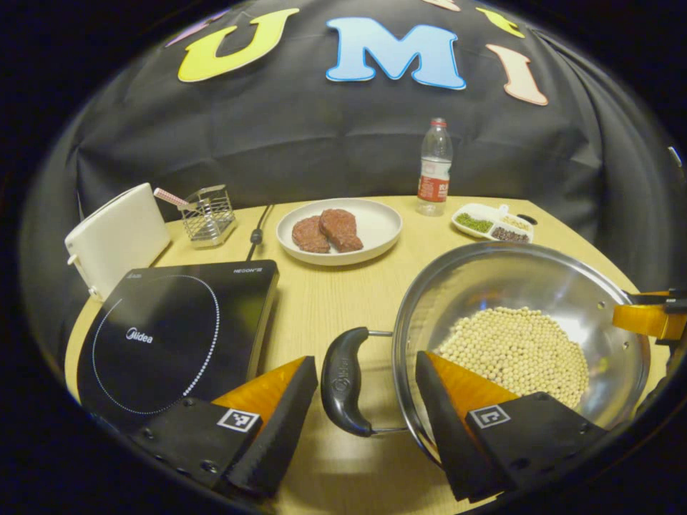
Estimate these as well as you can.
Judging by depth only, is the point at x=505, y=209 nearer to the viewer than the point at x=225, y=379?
no
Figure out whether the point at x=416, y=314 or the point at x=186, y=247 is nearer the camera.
the point at x=416, y=314
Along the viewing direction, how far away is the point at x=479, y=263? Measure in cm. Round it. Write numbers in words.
twenty centimetres
